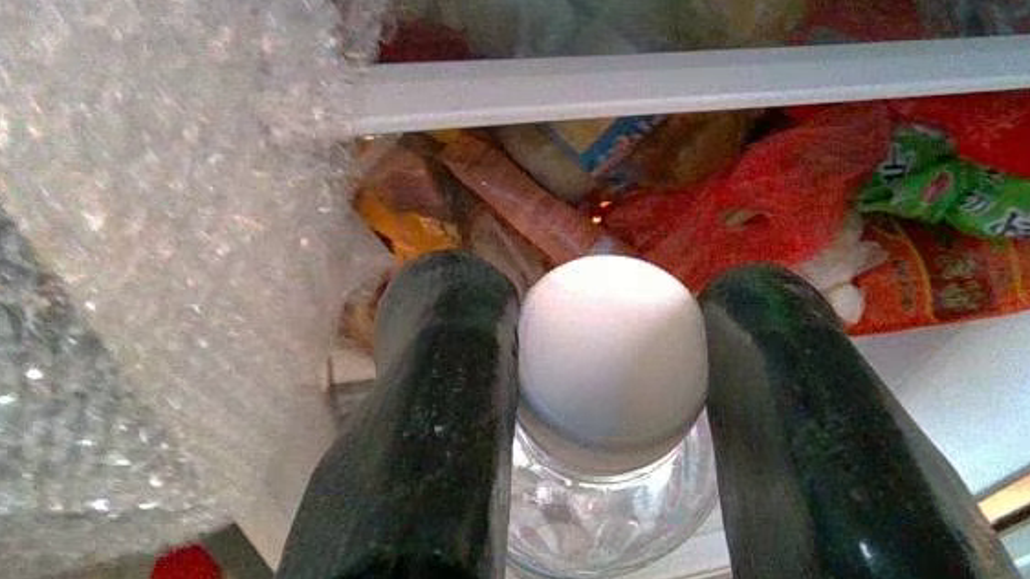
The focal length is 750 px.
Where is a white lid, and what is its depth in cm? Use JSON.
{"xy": [613, 360], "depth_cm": 9.1}
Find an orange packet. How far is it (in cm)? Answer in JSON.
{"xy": [942, 277], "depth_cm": 54.6}
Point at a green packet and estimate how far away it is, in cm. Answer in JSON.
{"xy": [922, 182], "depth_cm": 48.0}
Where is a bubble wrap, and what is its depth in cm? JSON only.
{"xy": [136, 240], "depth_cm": 15.2}
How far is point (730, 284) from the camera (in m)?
0.095
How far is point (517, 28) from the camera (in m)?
0.492
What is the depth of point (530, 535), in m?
0.123
